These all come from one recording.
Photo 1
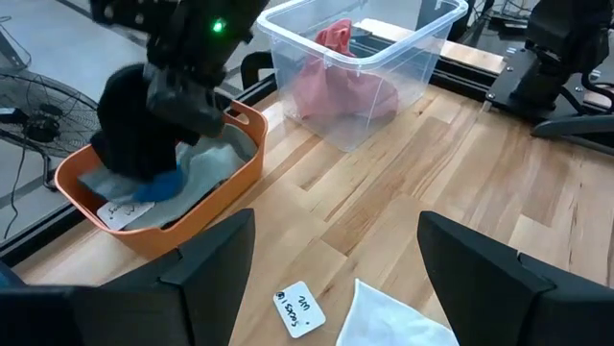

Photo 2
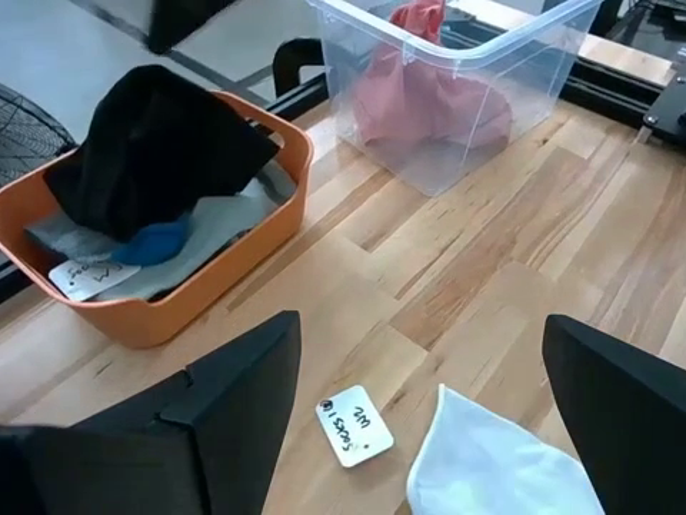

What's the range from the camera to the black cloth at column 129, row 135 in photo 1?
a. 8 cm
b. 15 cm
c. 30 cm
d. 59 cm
c. 30 cm
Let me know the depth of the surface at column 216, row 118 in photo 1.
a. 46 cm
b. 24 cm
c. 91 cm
b. 24 cm
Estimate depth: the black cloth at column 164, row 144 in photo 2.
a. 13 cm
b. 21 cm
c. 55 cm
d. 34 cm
d. 34 cm
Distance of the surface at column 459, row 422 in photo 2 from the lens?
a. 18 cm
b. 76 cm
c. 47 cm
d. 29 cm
d. 29 cm
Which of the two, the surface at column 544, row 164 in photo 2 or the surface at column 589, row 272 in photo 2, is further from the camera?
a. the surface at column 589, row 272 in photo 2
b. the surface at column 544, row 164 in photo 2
b. the surface at column 544, row 164 in photo 2
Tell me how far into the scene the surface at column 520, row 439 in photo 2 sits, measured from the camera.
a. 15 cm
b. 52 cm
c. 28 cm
c. 28 cm
